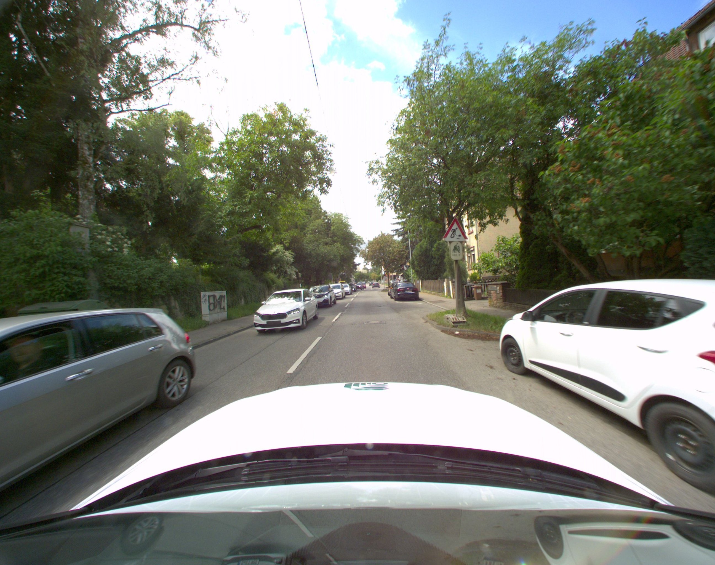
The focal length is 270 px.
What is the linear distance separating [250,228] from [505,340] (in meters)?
21.1

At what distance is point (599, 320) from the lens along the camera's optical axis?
2.88 meters

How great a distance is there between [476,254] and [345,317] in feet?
48.6

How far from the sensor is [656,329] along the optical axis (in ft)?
7.53

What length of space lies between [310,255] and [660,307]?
40.0 m

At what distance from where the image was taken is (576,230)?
4.53 m

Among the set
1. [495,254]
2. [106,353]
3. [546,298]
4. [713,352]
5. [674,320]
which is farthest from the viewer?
[495,254]

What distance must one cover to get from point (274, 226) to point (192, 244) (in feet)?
30.3

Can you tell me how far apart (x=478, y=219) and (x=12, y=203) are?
18113mm

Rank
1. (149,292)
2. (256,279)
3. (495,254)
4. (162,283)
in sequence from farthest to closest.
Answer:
(256,279) > (495,254) > (162,283) > (149,292)

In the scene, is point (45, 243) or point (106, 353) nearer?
point (106, 353)

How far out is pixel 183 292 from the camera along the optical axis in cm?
1294

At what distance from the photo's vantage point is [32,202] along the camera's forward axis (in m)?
10.9

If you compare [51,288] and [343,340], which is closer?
[343,340]

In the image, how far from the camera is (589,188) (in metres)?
4.21

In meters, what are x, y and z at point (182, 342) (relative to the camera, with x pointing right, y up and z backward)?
(-2.66, -0.89, -3.95)

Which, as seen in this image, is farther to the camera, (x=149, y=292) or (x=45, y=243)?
(x=149, y=292)

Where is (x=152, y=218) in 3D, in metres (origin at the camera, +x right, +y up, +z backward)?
(-9.39, 2.78, -11.97)

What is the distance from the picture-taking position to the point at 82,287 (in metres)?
7.84

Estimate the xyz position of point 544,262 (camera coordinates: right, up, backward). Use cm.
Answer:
(692, 69, -1018)

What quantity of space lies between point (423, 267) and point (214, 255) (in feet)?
69.6

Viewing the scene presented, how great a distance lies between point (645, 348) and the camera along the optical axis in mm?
2318

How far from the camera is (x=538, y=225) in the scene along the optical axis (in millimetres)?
6578
